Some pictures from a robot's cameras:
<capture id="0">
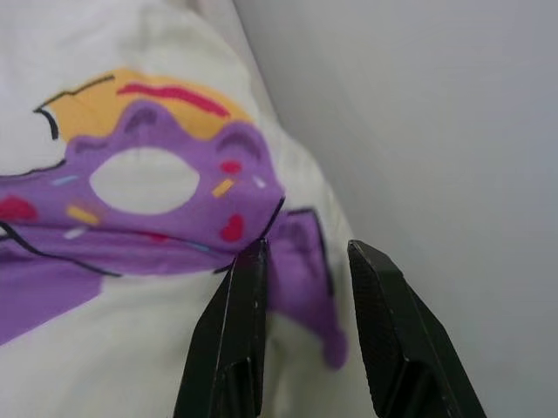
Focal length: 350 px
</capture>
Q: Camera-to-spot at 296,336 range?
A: About 4.3in.
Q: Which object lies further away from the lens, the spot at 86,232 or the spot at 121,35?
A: The spot at 121,35.
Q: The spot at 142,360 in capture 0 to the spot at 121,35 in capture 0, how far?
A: About 5.3in.
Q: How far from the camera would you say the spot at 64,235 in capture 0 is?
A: About 4.2in.
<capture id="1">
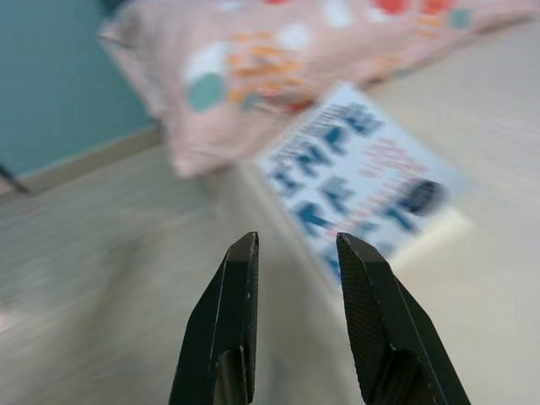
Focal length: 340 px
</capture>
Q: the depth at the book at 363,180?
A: About 13.0in.
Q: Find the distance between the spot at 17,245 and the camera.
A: About 34.5in.
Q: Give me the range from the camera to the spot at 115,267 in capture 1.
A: About 32.9in.
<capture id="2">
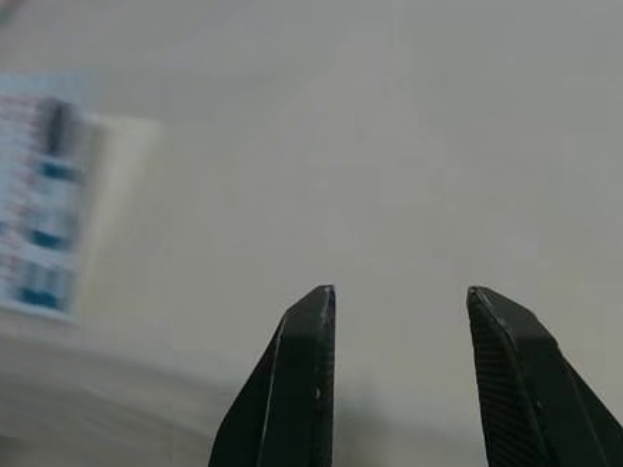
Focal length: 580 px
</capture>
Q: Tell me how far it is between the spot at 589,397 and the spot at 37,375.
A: About 12.2in.
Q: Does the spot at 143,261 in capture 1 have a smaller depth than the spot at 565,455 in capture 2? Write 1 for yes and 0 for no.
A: 0
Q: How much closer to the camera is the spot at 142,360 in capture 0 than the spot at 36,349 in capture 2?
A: 8.8in.
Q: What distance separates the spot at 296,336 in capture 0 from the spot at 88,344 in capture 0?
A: About 2.3in.
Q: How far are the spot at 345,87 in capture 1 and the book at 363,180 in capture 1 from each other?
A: About 4.9in.
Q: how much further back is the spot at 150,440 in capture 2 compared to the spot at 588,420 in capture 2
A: About 9.0in.
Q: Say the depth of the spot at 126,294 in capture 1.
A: About 32.0in.
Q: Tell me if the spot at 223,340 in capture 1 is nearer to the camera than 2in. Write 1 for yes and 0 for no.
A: 0
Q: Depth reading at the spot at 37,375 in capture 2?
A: About 12.7in.
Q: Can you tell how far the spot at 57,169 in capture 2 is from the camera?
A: About 13.6in.
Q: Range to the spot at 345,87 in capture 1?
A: About 15.3in.
